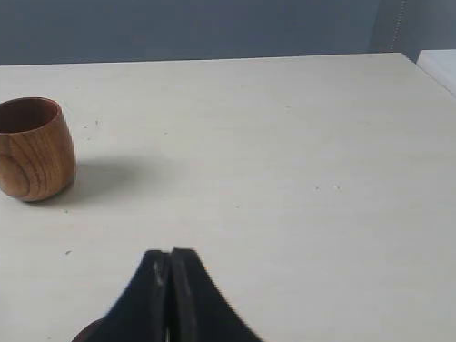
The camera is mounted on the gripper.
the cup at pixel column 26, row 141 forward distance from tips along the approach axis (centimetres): 24.1
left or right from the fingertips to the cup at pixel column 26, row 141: left
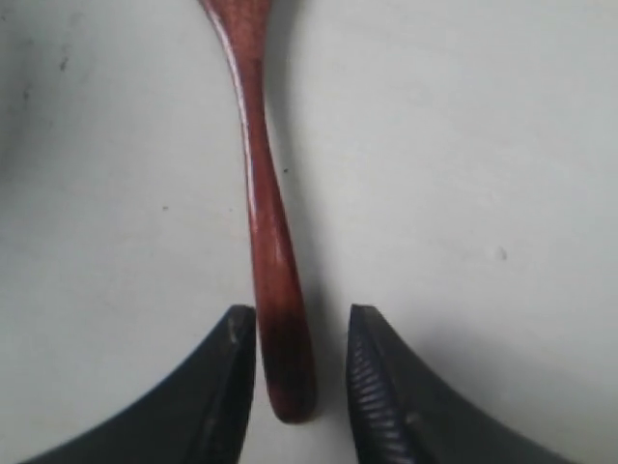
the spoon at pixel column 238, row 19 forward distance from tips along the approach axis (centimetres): 5.0
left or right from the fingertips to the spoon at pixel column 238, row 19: left
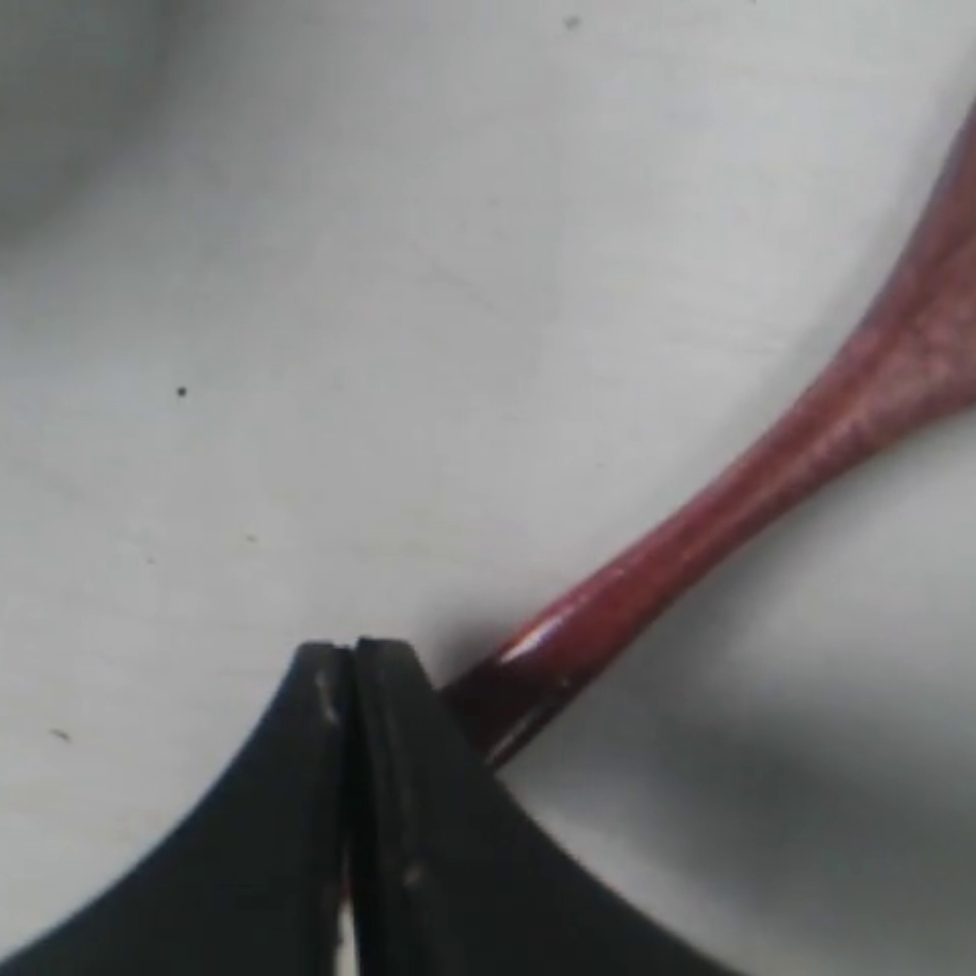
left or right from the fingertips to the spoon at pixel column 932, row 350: right
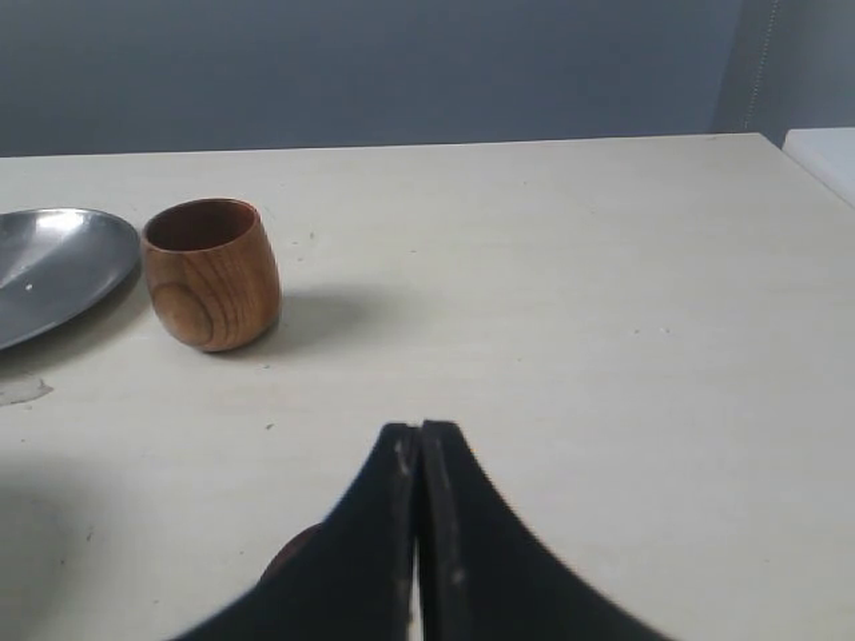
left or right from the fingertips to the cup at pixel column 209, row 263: left
